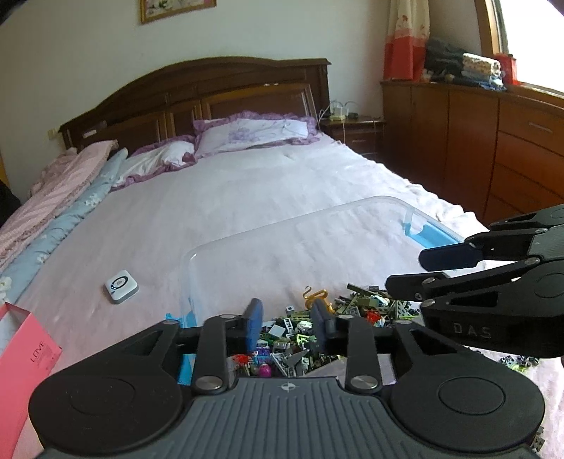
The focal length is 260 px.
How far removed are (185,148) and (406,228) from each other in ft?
4.645

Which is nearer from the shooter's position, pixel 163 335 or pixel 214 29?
pixel 163 335

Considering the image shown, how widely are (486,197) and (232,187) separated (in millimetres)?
1277

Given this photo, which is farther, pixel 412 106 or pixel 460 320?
pixel 412 106

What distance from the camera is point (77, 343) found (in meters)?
0.326

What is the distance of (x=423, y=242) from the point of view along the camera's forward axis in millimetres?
300

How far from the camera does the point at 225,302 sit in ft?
1.325

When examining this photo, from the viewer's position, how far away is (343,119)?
1.646m

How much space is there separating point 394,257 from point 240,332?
1.361 feet

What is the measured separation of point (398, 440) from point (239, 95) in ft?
6.184

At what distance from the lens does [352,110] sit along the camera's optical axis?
1726 millimetres

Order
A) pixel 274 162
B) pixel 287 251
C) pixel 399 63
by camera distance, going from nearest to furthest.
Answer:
pixel 287 251 → pixel 274 162 → pixel 399 63

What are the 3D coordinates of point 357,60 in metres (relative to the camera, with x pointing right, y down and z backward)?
(0.543, -1.418, -1.659)

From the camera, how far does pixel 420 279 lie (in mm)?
155

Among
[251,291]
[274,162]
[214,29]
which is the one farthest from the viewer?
[214,29]

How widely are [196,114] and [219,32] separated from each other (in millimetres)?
648

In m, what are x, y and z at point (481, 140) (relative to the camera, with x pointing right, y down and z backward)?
(1.017, -0.535, -1.038)

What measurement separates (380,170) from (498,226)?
2.619 feet

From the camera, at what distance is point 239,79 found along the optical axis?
5.116 feet

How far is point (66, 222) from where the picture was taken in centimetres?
82.4

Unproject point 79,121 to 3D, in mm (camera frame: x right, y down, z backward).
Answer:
(-1599, -924, -1385)

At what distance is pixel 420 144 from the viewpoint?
1.554 metres

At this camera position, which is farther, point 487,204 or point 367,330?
point 487,204
